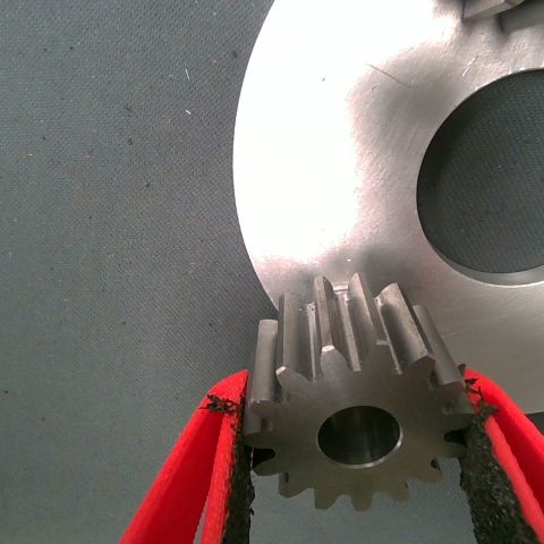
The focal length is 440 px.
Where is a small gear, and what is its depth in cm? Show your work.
Pixel: (349, 405)
Edge pixels: (251, 377), (472, 413)
Apparent size = √((472 − 251)² + (413 − 377)²) = 224 px
Actual size ≈ 4.0 cm
Depth = focal length × actual size ÷ apparent size = 440 × 4.0 ÷ 224 = 7.9 cm
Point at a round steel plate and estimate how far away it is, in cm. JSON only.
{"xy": [351, 85], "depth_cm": 9.3}
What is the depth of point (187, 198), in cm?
11.4
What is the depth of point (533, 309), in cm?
11.3
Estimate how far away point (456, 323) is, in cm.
11.5
